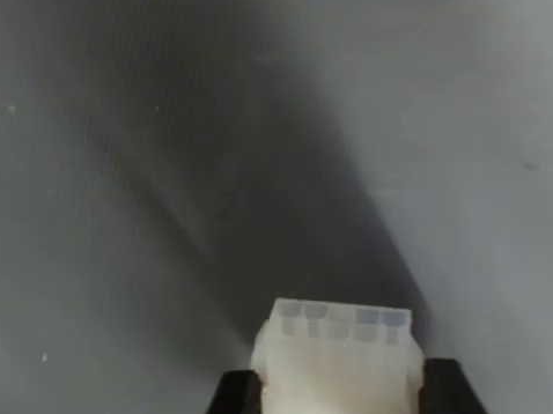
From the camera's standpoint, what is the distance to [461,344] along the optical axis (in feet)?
0.43

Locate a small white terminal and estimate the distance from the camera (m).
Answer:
(336, 378), 0.114 m

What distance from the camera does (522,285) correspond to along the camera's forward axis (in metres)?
0.12

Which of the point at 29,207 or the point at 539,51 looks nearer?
the point at 539,51

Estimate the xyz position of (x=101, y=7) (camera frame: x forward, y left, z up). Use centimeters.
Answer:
(10.9, 2.6, 3.0)

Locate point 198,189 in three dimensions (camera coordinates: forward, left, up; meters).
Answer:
(0.122, 0.013, 0.003)

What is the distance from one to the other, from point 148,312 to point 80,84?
0.149 feet

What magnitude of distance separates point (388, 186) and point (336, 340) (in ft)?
0.09

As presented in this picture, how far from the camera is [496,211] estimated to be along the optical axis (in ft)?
0.38

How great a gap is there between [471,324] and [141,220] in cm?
6.3

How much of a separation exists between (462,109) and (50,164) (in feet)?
0.23

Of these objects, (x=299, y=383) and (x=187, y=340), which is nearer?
(x=299, y=383)

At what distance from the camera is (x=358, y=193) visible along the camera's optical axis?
0.12 metres

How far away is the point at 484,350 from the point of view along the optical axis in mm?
130

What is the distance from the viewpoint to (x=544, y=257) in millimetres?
119

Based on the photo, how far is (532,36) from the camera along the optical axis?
101mm

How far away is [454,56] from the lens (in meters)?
0.10
